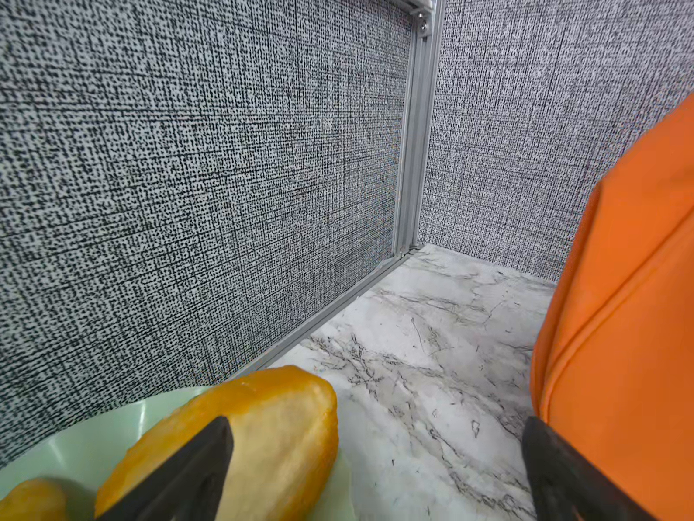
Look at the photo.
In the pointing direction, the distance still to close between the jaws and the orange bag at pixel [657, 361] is 39 mm.
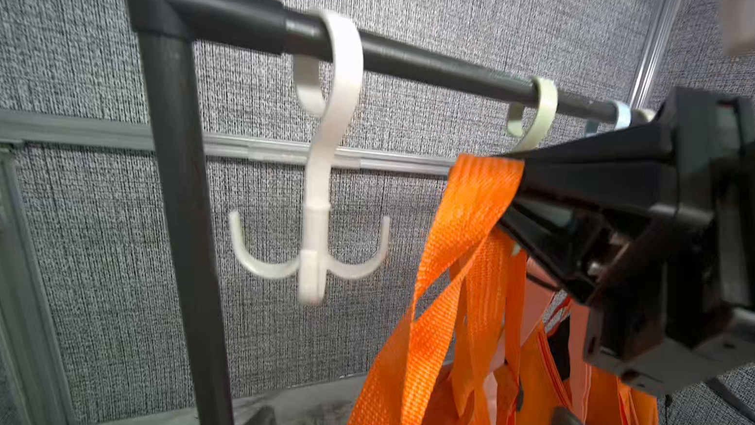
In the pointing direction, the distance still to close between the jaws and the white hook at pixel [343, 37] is 78 mm.
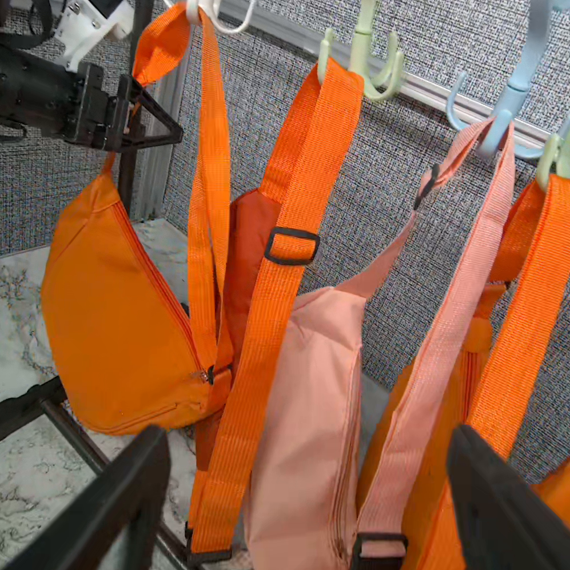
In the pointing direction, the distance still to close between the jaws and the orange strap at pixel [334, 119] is 238 mm.
